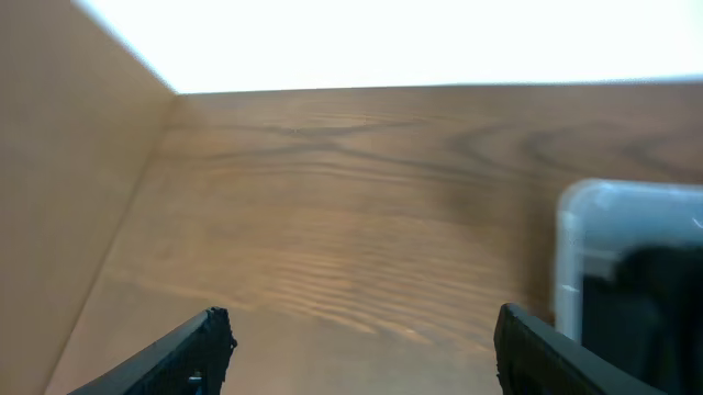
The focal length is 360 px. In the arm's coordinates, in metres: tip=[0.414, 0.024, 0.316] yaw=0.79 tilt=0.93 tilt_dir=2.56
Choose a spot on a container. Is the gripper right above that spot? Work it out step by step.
Container: pixel (618, 215)
Going straight down, the gripper lands at: (428, 358)
Gap right in the image ≈ 0.174 m
Gap up in the image ≈ 0.108 m
Image right, in the arm's axes = (cos(yaw), sin(yaw)) = (cos(0.79), sin(0.79)) = (0.704, 0.710)
Image up, in the arm's axes = (-sin(yaw), cos(yaw)) = (-0.710, 0.704)
Move = gap right · image right + gap up · image up = 0.174 · (0.704, 0.710) + 0.108 · (-0.710, 0.704) = (0.046, 0.200) m
Target = tip + move = (0.414, 0.024) + (0.046, 0.200) = (0.460, 0.224) m
Distance to move = √(0.046² + 0.200²) = 0.205 m
Lined up (within 0.02 m)? 0.205 ≥ 0.02, so no
